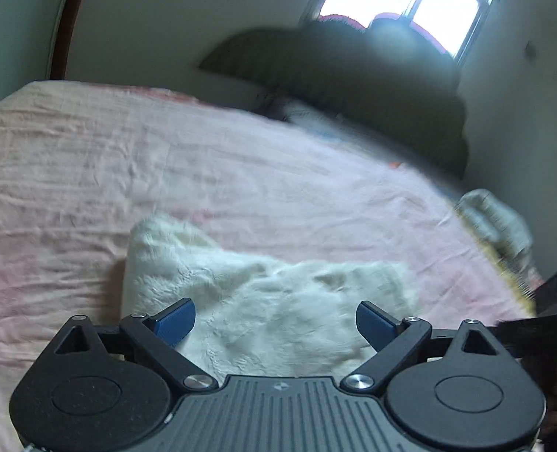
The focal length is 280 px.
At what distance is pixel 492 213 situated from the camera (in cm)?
84.2

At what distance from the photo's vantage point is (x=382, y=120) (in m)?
1.47

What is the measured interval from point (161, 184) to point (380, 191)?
464mm

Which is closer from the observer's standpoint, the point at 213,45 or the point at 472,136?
the point at 213,45

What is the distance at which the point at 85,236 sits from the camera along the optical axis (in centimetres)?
19.8

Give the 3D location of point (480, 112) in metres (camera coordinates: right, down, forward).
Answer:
(1.528, -0.890, 1.549)

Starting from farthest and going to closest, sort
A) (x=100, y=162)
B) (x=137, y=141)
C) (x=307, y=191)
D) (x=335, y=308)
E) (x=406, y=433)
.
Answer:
(x=307, y=191) → (x=137, y=141) → (x=100, y=162) → (x=335, y=308) → (x=406, y=433)

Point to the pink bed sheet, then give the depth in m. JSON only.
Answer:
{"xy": [210, 168], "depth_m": 0.371}

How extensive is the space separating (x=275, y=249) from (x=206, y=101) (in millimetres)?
1174

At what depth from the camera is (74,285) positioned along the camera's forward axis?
16.2cm

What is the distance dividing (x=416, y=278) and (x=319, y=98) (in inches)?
47.46

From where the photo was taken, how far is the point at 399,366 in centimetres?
6.6

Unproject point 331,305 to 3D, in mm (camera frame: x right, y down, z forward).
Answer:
(40, 60, 201)

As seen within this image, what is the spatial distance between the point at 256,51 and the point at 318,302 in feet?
4.19

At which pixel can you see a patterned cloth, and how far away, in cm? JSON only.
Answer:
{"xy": [500, 219], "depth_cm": 81.5}

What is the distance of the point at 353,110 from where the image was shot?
139.8 centimetres

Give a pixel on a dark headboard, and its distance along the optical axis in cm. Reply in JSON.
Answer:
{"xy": [357, 76], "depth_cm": 127.1}

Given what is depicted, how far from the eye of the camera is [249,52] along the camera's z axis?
3.641ft

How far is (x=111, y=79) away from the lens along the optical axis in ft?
3.33

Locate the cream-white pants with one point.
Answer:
(268,296)

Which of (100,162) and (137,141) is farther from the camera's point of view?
(137,141)
